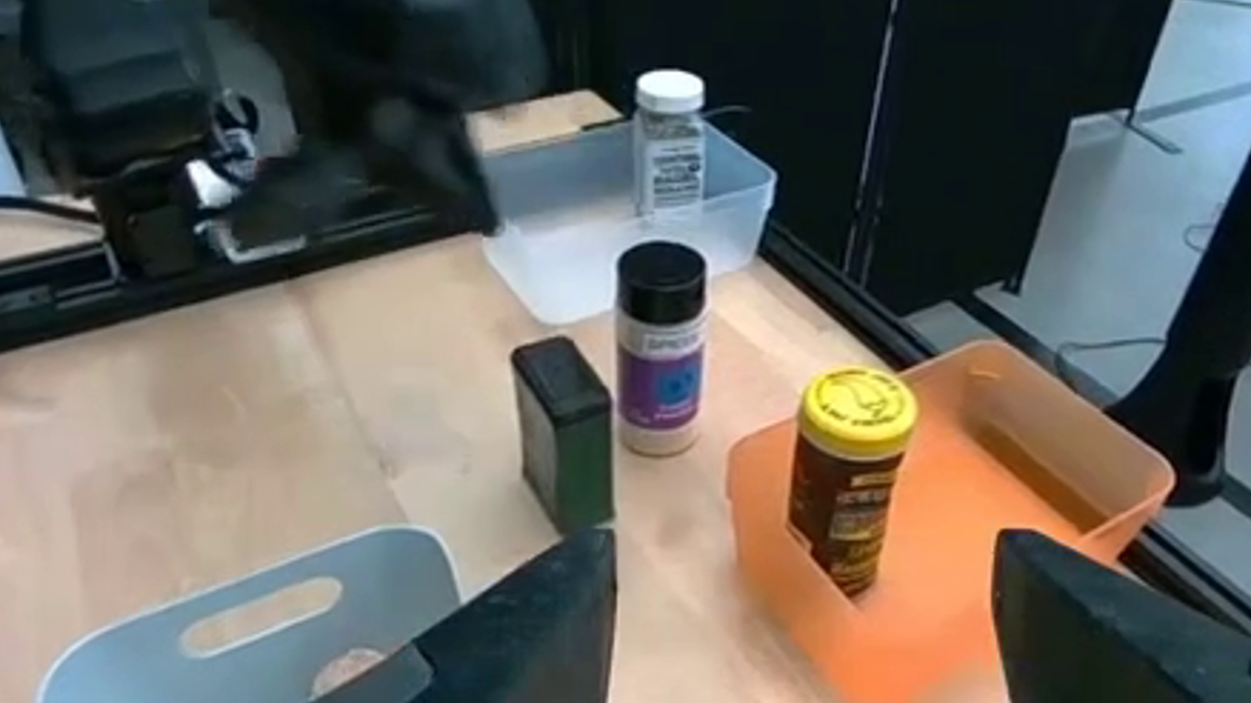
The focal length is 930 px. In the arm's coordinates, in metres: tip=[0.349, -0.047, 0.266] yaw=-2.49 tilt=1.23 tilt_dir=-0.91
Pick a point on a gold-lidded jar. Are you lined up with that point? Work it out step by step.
Gold-lidded jar: at (852, 481)
Spot straight below the gripper: below the image
Offset right in the image ≈ 0.045 m
Offset up in the image ≈ 0.204 m
Image right, in the arm's axes = (cos(yaw), sin(yaw)) = (cos(-2.49), sin(-2.49)) = (-0.795, -0.606)
Image up, in the arm's axes = (-sin(yaw), cos(yaw)) = (0.606, -0.795)
Move = offset right · image right + offset up · image up = 0.045 · (-0.795, -0.606) + 0.204 · (0.606, -0.795) = (0.088, -0.189) m
Goal = tip + move = (0.349, -0.047) + (0.088, -0.189) = (0.437, -0.236) m
Length of the move = √(0.088² + (-0.189)²) = 0.208 m
Lined up (within 0.02 m)? 0.208 ≥ 0.02, so no
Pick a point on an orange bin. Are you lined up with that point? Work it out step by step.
Orange bin: at (1055, 467)
Spot straight below the gripper: below the image
Offset right in the image ≈ 0.164 m
Offset up in the image ≈ 0.278 m
Image right, in the arm's axes = (cos(yaw), sin(yaw)) = (cos(-2.49), sin(-2.49)) = (-0.795, -0.606)
Image up, in the arm's axes = (-sin(yaw), cos(yaw)) = (0.606, -0.795)
Move = offset right · image right + offset up · image up = 0.164 · (-0.795, -0.606) + 0.278 · (0.606, -0.795) = (0.038, -0.320) m
Goal = tip + move = (0.349, -0.047) + (0.038, -0.320) = (0.387, -0.367) m
Length of the move = √(0.038² + (-0.320)²) = 0.322 m
Lined up (within 0.02 m)? 0.322 ≥ 0.02, so no
